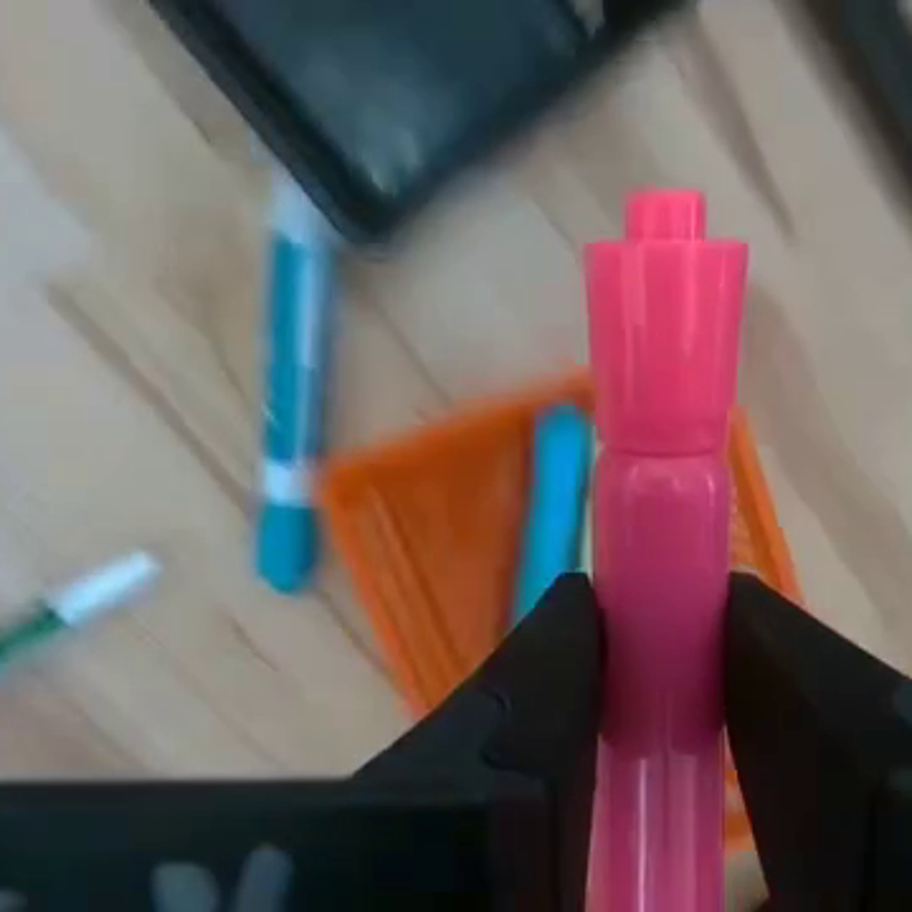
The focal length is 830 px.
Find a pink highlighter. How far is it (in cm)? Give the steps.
Position in the image: (662, 274)
Endpoints: (596, 551), (728, 551)
Size in pixels = 728 - 596 = 132 px
Physical size ≈ 1.5 cm
Distance from the camera = focal length · physical size / size in pixels = 830 · 1.5 / 132 = 9.4 cm
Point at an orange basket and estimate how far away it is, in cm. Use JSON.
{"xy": [419, 495], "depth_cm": 26.7}
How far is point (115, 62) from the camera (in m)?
0.234
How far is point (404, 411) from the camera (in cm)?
26.4
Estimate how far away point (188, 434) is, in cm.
25.0
